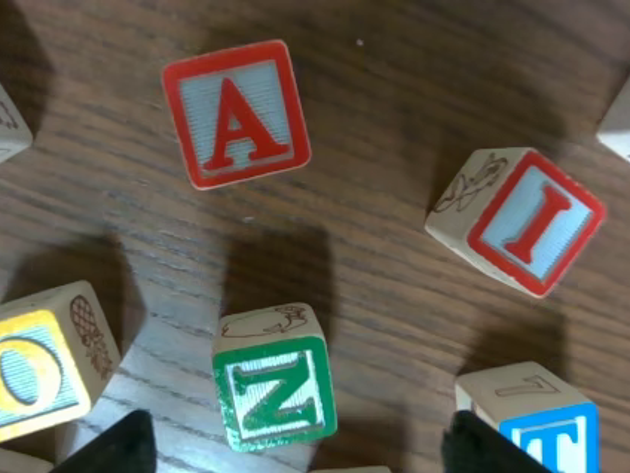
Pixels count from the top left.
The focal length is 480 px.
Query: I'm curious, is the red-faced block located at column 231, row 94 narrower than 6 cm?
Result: Yes.
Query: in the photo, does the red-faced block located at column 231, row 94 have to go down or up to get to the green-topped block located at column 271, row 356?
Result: Down.
